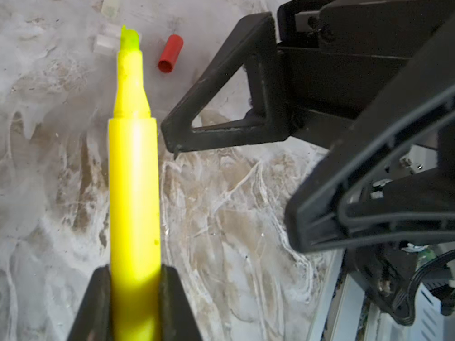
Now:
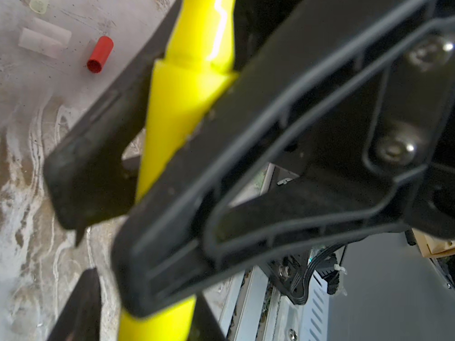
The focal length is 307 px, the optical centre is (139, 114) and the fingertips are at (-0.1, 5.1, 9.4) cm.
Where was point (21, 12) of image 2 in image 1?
[93, 19]
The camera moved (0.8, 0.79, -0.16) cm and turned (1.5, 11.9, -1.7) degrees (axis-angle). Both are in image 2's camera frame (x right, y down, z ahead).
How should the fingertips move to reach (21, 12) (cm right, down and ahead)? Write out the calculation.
Match in image 1: (93, 19)
Lens distortion: small
With the camera's turn undone = (93, 19) rotated by (-1.5, -11.9, 1.7) degrees = (28, 21)
Parallax in y = 21 - 12 = 9 px, too small to triangulate
Depth ~ 27.8 cm
Right of the camera ~ -10.8 cm
Down from the camera ~ -8.6 cm
From the fingertips = (right, down, depth) - fingertips = (-10.8, -8.6, 27.8) - (-0.1, 5.1, 9.4) = (-10.7, -13.7, 18.4) cm
Is that point where the fingertips would close? no
